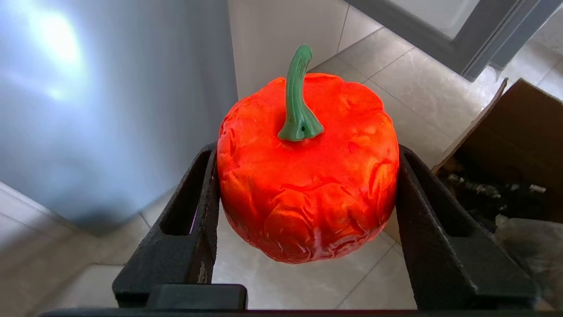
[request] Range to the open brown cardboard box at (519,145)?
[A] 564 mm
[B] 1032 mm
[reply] B
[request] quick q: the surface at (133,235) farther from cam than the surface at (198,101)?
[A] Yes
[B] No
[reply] A
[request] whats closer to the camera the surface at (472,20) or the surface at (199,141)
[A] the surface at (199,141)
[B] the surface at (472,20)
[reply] B
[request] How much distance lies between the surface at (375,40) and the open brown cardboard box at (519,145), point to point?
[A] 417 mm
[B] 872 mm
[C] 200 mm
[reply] B
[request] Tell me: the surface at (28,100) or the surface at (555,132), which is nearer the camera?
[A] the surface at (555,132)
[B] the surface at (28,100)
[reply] B
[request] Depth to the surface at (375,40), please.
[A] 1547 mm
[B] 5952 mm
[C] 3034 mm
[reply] A
